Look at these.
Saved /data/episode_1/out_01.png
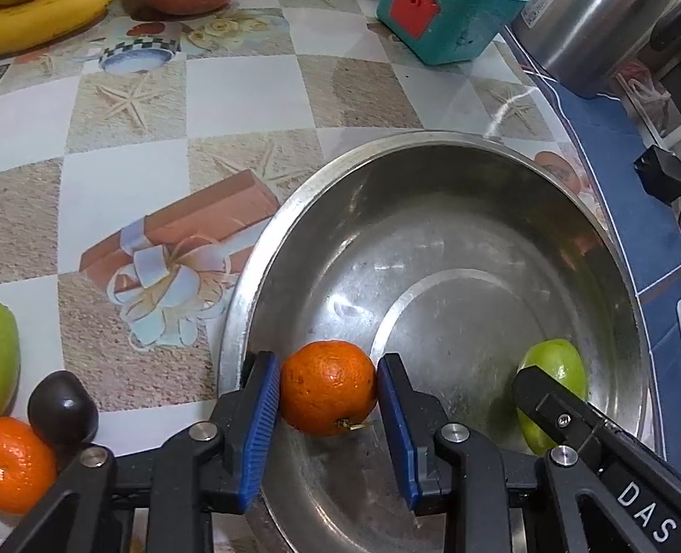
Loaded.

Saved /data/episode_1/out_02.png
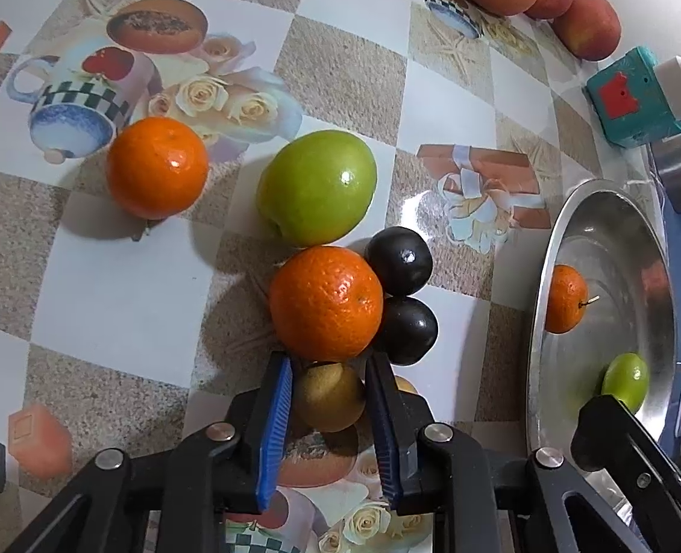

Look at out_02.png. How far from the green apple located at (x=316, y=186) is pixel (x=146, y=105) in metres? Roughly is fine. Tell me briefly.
Roughly 0.09 m in a straight line.
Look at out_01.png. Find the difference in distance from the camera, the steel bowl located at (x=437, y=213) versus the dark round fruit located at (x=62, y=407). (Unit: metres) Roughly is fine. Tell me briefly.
Looks like 0.09 m.
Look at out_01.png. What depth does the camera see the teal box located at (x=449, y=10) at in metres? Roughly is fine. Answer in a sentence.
It's roughly 0.19 m from the lens.
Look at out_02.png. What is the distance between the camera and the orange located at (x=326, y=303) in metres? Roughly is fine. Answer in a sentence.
It's 0.11 m away.
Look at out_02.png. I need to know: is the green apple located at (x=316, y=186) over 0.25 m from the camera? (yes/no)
no
